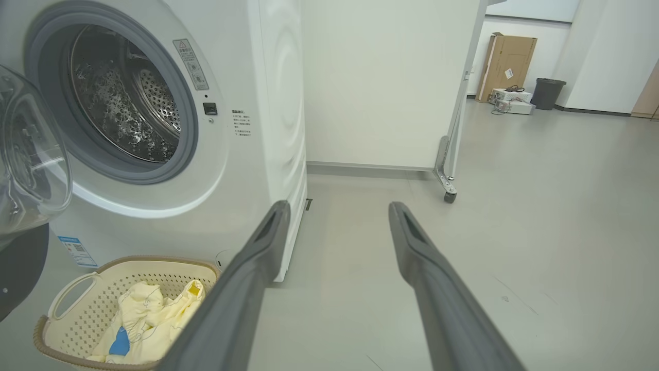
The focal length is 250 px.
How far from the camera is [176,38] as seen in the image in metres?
0.391

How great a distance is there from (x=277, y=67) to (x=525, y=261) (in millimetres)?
908

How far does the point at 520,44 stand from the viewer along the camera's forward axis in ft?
8.037

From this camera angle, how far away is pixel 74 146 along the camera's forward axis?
507 millimetres

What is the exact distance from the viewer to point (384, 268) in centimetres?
76.3

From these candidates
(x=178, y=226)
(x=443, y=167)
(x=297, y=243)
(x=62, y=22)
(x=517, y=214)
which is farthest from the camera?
(x=443, y=167)

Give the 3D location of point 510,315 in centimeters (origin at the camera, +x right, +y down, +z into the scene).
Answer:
(46.4, 28.9, 63.1)

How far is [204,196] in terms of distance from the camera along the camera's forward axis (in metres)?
0.532

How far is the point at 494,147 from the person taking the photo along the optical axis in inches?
65.09

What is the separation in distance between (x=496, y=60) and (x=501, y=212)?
2.356 m

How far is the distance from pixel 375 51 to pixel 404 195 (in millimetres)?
576

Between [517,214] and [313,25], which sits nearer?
[313,25]

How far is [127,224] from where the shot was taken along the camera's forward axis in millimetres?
578

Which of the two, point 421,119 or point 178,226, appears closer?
point 178,226

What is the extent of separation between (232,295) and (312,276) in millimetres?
690

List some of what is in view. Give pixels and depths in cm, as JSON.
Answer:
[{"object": "basket", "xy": [72, 288], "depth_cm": 47.7}, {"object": "cardboard box", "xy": [506, 62], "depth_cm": 253.8}, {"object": "dark bin", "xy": [547, 93], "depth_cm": 241.9}]

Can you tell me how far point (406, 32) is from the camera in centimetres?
88.1

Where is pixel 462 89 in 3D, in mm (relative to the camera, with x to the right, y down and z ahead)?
(519, -439, 976)
